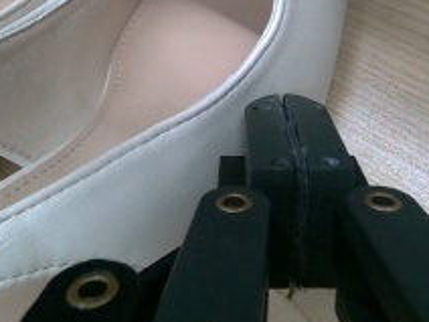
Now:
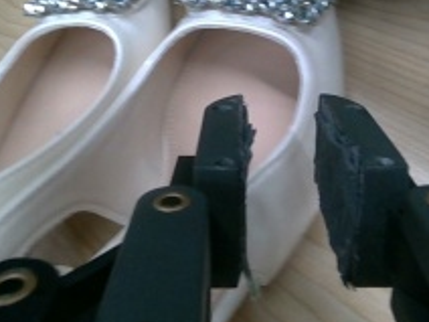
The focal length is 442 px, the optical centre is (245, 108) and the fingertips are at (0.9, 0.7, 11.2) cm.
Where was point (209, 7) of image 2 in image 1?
out of view
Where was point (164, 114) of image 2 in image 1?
[118, 40]
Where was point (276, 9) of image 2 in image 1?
out of view
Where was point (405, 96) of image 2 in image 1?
[426, 34]
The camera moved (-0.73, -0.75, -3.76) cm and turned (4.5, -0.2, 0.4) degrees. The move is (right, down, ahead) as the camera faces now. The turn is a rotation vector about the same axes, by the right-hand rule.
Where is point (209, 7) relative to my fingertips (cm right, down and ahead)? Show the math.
Same point in image 1: out of view, so can't triangulate
Estimated depth ≈ 16.7 cm
Right of the camera = (x - centre x) * depth / focal length = (209 - 245) * 16.7 / 442 = -1.4 cm
Down from the camera = (y - centre y) * depth / focal length = (7 - 108) * 16.7 / 442 = -3.8 cm
Offset = (right, down, depth) - fingertips = (-1.4, -3.8, 16.7) - (0.9, 0.7, 11.2) = (-2.3, -4.5, 5.5) cm
Between the fingers? no
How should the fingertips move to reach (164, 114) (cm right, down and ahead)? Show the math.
Same point in image 1: (118, 40)
Lens distortion: small
Corrected for the turn = (118, 40) rotated by (-4.5, 0.2, -0.4) degrees = (120, 76)
Shift in x = 120 - 164 = -44 px
Pixels from centre = 120 - 245 = -125 px
Depth = (focal length * move right - pixels from centre * move ahead) / shift = (442 * (-0.73) - (-125) * (-3.76)) / (-44) = (-322.66 - 470) / (-44) = -792.66 / (-44) = 18.0 cm
Right of the camera = (x - centre x) * depth / focal length = (164 - 245) * 18.0 / 442 = -3.3 cm
Down from the camera = (y - centre y) * depth / focal length = (114 - 108) * 18.0 / 442 = 0.2 cm
Offset = (right, down, depth) - fingertips = (-3.3, 0.2, 18.0) - (0.9, 0.7, 11.2) = (-4.2, -0.5, 6.8) cm
Between the fingers? no
